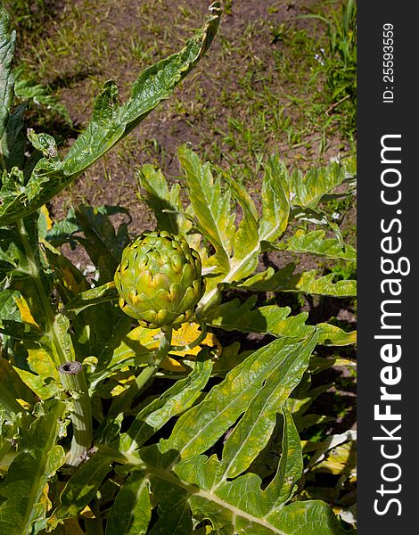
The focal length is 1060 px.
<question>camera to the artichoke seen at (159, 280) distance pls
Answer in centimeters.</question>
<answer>The artichoke seen at (159, 280) sits 99.3cm from the camera.</answer>
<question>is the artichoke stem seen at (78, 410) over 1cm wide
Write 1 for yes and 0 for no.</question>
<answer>1</answer>
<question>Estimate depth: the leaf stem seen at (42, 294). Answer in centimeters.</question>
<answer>The leaf stem seen at (42, 294) lies at roughly 112.4cm from the camera.</answer>
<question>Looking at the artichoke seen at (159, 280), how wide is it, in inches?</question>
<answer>Width-wise, the artichoke seen at (159, 280) comes in at 3.5in.</answer>
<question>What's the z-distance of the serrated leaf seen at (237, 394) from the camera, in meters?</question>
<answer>The serrated leaf seen at (237, 394) appears at a camera distance of 1.089m.</answer>
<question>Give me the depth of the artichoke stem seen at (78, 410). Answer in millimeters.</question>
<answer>The distance from the camera to the artichoke stem seen at (78, 410) is 1117mm.</answer>
